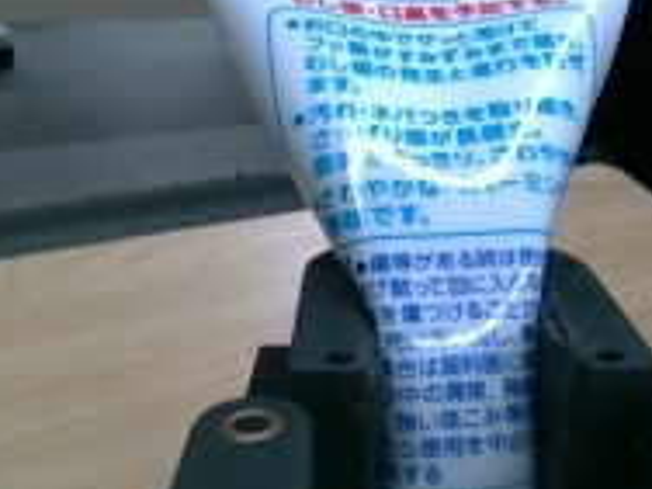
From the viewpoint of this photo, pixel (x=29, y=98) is 170.3 cm away.
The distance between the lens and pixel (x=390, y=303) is 8.7 cm.
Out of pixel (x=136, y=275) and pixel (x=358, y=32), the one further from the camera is pixel (x=136, y=275).
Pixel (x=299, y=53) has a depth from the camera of 9.1 cm.
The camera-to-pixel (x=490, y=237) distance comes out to 8.8 cm.
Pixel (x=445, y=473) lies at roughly 8.4 cm from the camera.
